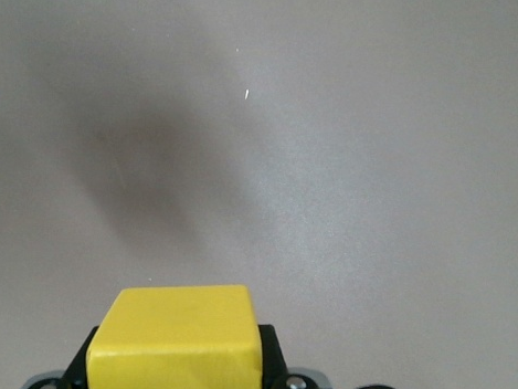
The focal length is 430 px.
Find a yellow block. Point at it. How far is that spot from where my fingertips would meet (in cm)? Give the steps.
Where the fingertips would meet: at (183, 345), depth ≈ 16.4 cm
Yellow block: at (176, 356), depth ≈ 11.8 cm
Ahead = object depth - fingertip depth = 11.8 - 16.4 = -4.6 cm
Right of the fingertips ≈ 0.1 cm
Down from the fingertips ≈ -1.3 cm
Straight-line distance = √(ahead² + right² + down²) = √((-4.6)² + 0.1² + (-1.3)²) = 4.8 cm
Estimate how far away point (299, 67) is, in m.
0.291
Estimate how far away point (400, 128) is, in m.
0.295
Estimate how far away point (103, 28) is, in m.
0.291
